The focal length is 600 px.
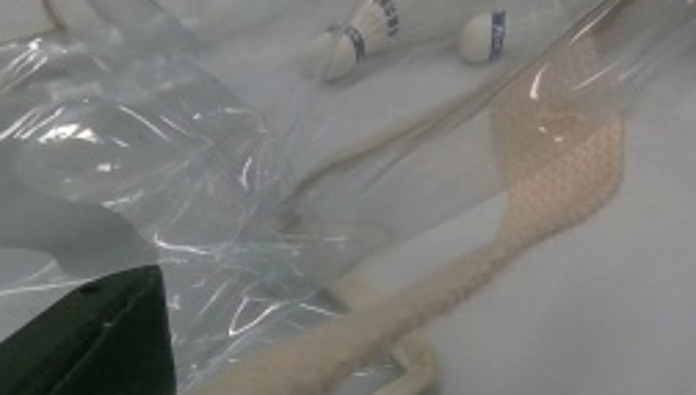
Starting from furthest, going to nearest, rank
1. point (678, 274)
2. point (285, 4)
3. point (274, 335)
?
point (285, 4) > point (678, 274) > point (274, 335)

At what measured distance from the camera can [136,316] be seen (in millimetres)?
79

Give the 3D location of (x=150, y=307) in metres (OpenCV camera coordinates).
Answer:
(-0.027, 0.015, 0.083)

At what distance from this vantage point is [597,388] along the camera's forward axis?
177 mm

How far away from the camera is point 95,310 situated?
0.247 feet

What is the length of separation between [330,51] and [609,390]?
0.193 m

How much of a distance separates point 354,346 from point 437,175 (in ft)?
0.323

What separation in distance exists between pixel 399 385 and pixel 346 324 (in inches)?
0.96

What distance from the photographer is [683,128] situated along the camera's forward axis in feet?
0.919

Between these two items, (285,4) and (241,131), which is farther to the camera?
(285,4)

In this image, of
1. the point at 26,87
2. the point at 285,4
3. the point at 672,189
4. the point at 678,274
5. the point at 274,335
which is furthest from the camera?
the point at 285,4

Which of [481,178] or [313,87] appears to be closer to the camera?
[481,178]

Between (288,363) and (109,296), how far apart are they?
0.094 meters

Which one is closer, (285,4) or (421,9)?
(421,9)

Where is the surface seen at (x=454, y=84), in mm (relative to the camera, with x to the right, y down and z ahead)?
(53, -56, 299)

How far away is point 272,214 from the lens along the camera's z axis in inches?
8.93

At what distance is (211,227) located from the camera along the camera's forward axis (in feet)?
0.716

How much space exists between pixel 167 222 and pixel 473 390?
12.2cm

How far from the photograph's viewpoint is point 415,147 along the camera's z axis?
0.853 ft

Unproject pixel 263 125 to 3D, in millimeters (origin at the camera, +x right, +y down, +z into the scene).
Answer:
(-36, -31, 266)

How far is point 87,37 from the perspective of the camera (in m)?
0.313

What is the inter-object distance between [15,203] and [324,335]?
12.8 centimetres

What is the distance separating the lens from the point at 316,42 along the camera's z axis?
311mm
